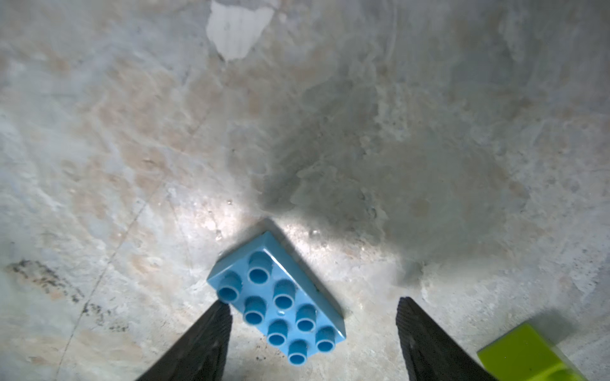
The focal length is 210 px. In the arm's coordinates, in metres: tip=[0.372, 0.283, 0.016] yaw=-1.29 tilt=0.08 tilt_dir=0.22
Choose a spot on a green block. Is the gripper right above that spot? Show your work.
Green block: pixel (519, 357)
Spot straight below the gripper: (311, 310)
Offset right in the image ≈ 0.105 m
Offset up in the image ≈ -0.032 m
Image right, in the arm's axes = (cos(yaw), sin(yaw)) = (cos(-1.29), sin(-1.29)) = (0.277, -0.961)
Image up, in the arm's axes = (-sin(yaw), cos(yaw)) = (0.961, 0.277)
Move = offset right × image right + offset up × image up = 0.105 × (0.277, -0.961) + (-0.032) × (0.961, 0.277) = (-0.002, -0.110) m
Target = tip + move = (0.372, 0.283) + (-0.002, -0.110) = (0.370, 0.173) m
Length of the move = √((-0.002)² + (-0.110)²) = 0.110 m
Lined up (within 0.02 m)? 0.110 ≥ 0.02, so no
